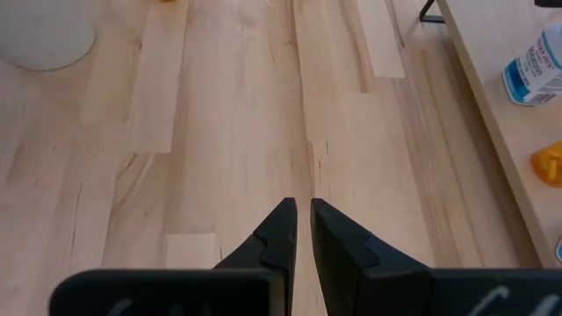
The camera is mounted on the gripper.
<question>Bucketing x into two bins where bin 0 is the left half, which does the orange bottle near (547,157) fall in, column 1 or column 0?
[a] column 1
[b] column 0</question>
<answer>[a]</answer>
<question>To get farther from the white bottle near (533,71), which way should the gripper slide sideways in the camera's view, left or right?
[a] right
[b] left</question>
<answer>[b]</answer>
